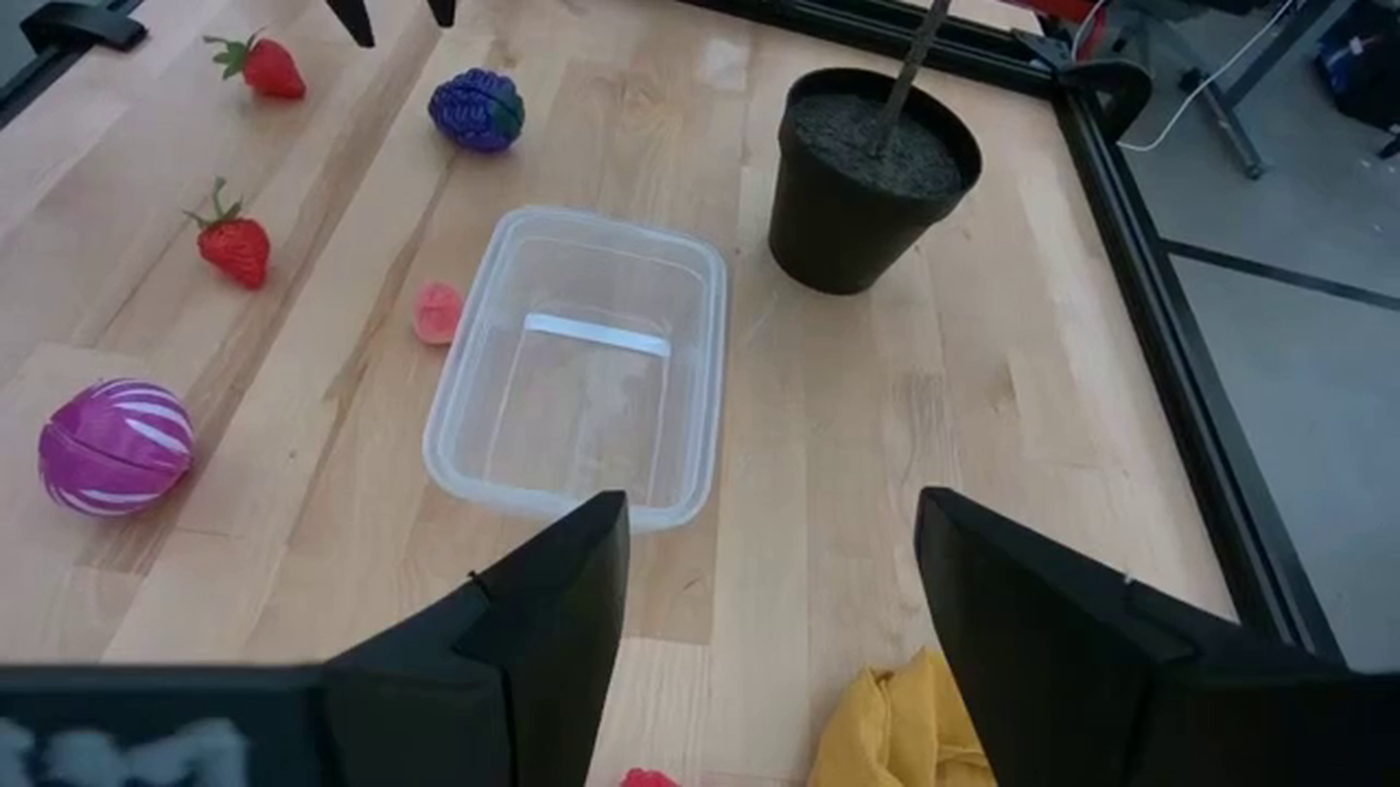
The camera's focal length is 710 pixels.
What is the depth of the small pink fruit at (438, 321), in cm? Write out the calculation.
Real size ~ 3.4 cm
Edges: (438, 283), (438, 346)
Size in pixels = 346 - 283 = 63 px
Distance from the camera = focal length * real size / size in pixels = 710 * 3.4 / 63 = 38.3 cm
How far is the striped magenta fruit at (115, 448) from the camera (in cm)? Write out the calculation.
Real size ~ 5.3 cm
Edges: (115, 379), (115, 514)
Size in pixels = 514 - 379 = 135 px
Distance from the camera = focal length * real size / size in pixels = 710 * 5.3 / 135 = 27.9 cm
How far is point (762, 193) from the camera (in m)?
0.504
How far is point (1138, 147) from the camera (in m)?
2.550
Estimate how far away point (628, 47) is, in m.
0.569
